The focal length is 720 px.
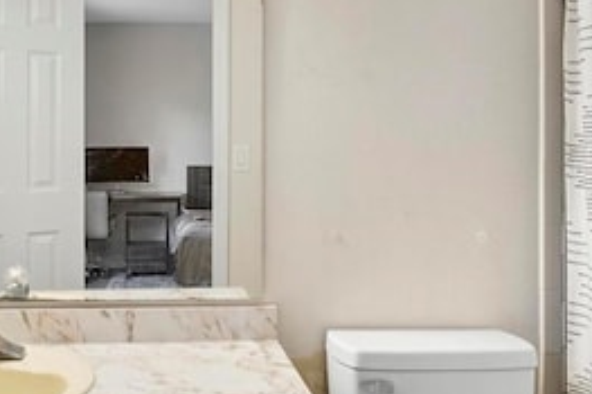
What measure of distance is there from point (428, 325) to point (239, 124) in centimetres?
64

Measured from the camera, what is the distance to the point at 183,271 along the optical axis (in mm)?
1617

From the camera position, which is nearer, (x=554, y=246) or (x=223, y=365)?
(x=223, y=365)

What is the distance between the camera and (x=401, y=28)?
5.61ft

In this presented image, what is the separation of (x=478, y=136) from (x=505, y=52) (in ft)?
0.67

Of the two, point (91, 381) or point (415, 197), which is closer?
point (91, 381)

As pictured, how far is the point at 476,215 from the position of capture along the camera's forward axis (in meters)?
1.76

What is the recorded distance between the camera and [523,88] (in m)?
1.77

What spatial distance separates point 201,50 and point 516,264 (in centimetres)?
90

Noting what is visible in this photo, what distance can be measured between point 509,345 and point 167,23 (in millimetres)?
1025

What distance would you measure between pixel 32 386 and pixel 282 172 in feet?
2.36

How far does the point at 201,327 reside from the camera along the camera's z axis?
5.30 ft

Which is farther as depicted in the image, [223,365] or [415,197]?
[415,197]

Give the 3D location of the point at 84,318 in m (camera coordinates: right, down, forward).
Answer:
(-0.48, 0.27, 1.57)

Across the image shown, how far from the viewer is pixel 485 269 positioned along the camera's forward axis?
1771 millimetres

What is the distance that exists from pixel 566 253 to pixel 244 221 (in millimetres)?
753

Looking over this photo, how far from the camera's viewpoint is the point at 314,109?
1.68m

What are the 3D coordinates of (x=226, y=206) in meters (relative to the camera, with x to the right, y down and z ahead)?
(-0.17, 0.02, 1.64)

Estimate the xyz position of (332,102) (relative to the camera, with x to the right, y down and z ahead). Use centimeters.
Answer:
(8, -22, 169)

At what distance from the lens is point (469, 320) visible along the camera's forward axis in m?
1.76

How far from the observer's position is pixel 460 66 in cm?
174
